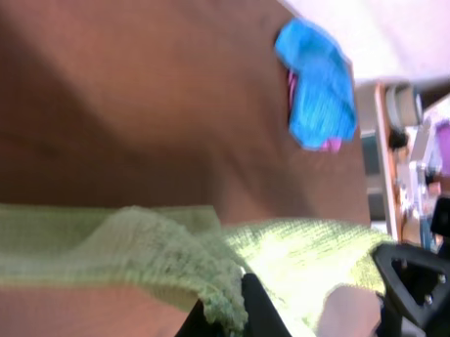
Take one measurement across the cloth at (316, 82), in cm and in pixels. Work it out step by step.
True size: about 24.9 cm
Edge pixels: (305, 21), (327, 141)
Size in pixels = sqrt((327 - 305)^2 + (141 - 21)^2) = 122 px
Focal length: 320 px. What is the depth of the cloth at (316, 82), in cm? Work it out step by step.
Depth = focal length * true size / size in pixels = 320 * 24.9 / 122 = 65.3 cm
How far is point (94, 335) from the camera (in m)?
0.276
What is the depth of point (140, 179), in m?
0.331
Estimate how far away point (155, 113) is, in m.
0.355
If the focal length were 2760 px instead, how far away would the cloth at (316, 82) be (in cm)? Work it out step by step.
Depth = focal length * true size / size in pixels = 2760 * 24.9 / 122 = 563.3 cm
